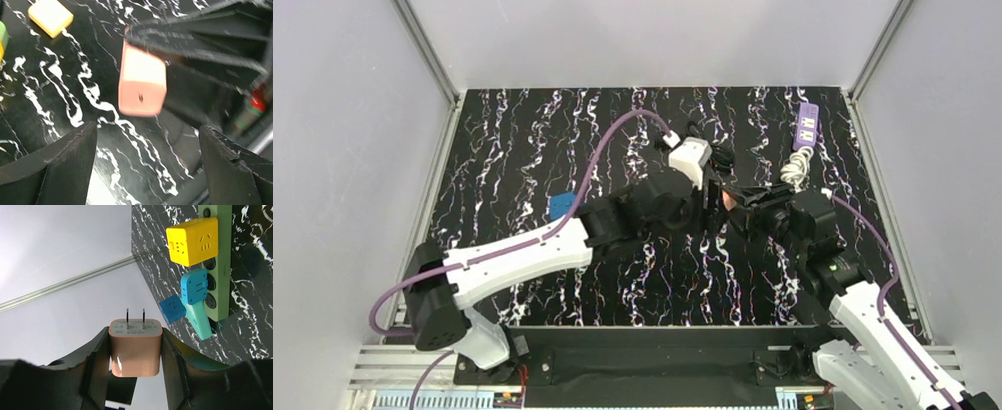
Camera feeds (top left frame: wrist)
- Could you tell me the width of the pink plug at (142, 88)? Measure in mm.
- 27 mm
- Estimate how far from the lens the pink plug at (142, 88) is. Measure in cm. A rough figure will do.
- 16 cm
